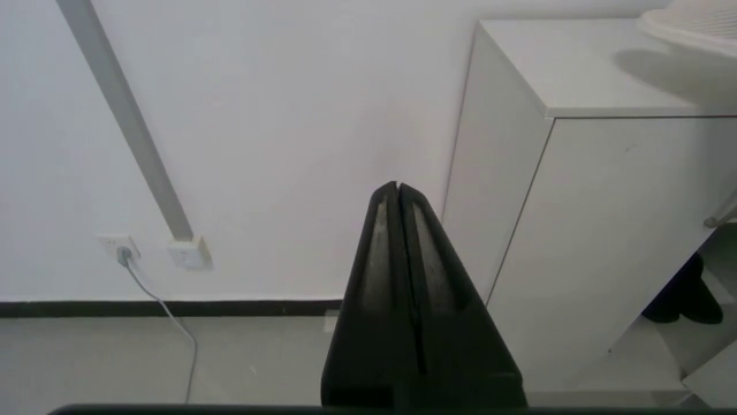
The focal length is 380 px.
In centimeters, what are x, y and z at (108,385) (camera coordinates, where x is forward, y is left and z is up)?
(90.2, 61.8, -41.5)

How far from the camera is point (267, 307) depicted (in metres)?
1.010

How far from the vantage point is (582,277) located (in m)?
0.516

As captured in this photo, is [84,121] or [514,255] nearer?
[514,255]

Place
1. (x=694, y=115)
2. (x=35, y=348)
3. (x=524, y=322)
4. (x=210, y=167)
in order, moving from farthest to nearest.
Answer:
(x=35, y=348), (x=210, y=167), (x=524, y=322), (x=694, y=115)

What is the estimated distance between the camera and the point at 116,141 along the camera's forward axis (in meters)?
0.676

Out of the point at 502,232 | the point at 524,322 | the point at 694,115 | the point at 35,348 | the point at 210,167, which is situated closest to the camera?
the point at 694,115

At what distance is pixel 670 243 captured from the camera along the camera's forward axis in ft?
1.566

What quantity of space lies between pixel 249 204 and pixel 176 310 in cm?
44.4

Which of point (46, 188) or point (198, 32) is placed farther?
point (46, 188)

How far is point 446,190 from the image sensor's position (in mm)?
773

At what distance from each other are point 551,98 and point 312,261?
2.189ft

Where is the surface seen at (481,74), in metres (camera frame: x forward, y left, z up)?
(0.537, -0.167, 0.199)

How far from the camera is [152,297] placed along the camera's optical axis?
964 mm

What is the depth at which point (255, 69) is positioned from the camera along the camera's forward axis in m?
0.603

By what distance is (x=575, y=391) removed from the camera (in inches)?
30.83

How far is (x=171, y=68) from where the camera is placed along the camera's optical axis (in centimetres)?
59.8

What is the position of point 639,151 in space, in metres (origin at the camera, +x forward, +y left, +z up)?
(0.377, -0.278, 0.063)

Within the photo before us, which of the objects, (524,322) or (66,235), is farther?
(66,235)

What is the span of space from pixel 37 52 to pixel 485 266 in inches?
29.54

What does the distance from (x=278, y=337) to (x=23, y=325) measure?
2.240 feet

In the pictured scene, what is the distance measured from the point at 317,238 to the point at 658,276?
0.618 m

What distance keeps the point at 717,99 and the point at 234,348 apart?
1.023 metres
